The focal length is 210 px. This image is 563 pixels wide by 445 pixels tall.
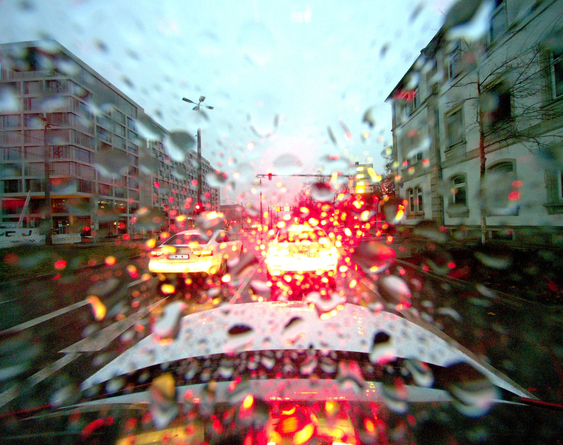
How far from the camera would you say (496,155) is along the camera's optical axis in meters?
9.67

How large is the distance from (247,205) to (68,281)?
142 feet

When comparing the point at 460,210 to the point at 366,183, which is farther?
the point at 366,183

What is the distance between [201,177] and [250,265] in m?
16.0

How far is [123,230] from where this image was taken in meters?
63.2

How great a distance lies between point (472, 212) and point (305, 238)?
11.2m

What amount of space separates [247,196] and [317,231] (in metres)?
40.8

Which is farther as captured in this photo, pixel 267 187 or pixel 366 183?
pixel 267 187

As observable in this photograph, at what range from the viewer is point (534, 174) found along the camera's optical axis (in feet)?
26.8

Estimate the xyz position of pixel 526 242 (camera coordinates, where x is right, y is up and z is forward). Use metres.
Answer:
(9.75, -0.83, 8.54)

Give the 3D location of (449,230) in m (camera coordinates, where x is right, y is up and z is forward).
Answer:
(9.87, -0.53, 12.71)

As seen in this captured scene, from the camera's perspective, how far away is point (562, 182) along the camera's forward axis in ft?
24.9

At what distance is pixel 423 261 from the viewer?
6.99 meters

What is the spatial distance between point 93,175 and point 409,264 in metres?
59.0

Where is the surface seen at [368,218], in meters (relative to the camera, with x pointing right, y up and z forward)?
(30.24, 1.11, 76.77)

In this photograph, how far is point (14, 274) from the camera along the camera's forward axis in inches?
248

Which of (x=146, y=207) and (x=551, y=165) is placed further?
(x=146, y=207)

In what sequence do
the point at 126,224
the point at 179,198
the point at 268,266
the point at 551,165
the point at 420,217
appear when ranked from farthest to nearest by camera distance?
the point at 179,198, the point at 126,224, the point at 420,217, the point at 551,165, the point at 268,266

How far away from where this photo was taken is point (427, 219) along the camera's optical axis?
14502mm

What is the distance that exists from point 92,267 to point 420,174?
1875 cm

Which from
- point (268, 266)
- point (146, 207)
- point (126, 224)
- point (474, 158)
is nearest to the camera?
point (268, 266)

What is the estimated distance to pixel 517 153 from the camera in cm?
875

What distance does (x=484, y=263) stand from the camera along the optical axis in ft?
18.1
